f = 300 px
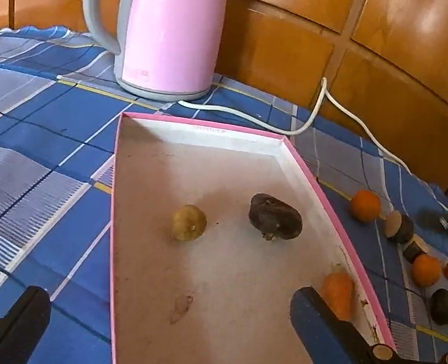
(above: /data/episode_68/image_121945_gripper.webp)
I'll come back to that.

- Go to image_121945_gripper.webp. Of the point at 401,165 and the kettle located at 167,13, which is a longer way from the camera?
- the point at 401,165
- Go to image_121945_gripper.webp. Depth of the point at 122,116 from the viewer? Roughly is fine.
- 27 cm
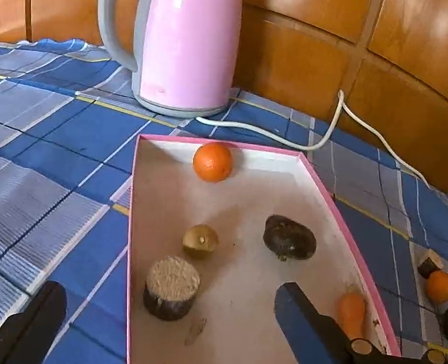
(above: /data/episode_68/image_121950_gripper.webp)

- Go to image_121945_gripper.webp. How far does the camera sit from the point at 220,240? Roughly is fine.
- 23 cm
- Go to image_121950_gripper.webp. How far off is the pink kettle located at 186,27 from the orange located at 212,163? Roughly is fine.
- 18 cm
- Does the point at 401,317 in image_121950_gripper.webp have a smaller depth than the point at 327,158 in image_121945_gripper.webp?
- yes
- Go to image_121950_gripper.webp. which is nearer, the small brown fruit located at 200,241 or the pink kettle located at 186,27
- the small brown fruit
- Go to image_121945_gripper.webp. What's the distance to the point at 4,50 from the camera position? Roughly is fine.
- 42 cm
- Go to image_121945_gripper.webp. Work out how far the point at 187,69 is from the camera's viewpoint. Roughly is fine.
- 36 cm
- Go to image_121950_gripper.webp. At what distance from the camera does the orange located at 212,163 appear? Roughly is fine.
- 28 cm
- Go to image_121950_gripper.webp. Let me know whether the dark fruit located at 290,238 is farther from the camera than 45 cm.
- no
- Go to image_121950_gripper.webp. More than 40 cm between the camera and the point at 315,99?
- yes
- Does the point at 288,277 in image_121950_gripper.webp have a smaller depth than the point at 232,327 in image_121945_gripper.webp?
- no
